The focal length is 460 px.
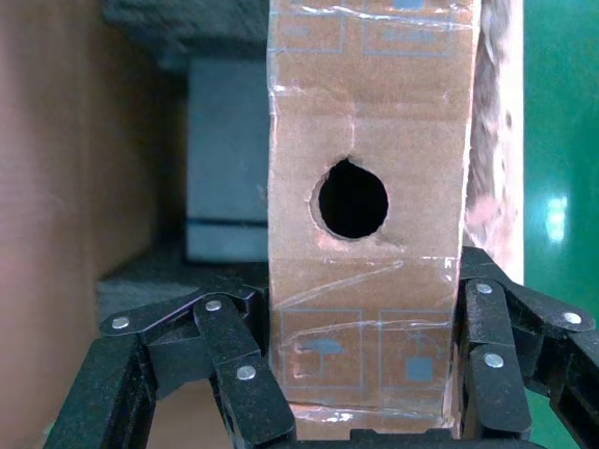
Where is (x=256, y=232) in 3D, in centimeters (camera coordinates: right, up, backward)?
(-4.5, -0.8, -49.1)

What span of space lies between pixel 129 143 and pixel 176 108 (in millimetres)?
101

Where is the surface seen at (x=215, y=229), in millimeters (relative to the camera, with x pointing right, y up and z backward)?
(-87, -5, -492)

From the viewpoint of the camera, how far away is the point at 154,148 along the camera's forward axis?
509 mm

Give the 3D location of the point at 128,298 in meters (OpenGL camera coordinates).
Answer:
(-0.150, -0.066, -0.418)

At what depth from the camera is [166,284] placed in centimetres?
42.2

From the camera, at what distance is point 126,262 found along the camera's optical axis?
472mm

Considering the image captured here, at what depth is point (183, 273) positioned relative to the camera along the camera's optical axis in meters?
0.46

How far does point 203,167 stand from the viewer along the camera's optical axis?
1.638 ft

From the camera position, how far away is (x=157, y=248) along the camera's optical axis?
525 mm

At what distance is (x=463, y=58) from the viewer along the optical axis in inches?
5.50

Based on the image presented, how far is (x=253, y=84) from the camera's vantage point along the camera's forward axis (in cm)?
48.6

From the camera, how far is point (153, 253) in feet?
1.68
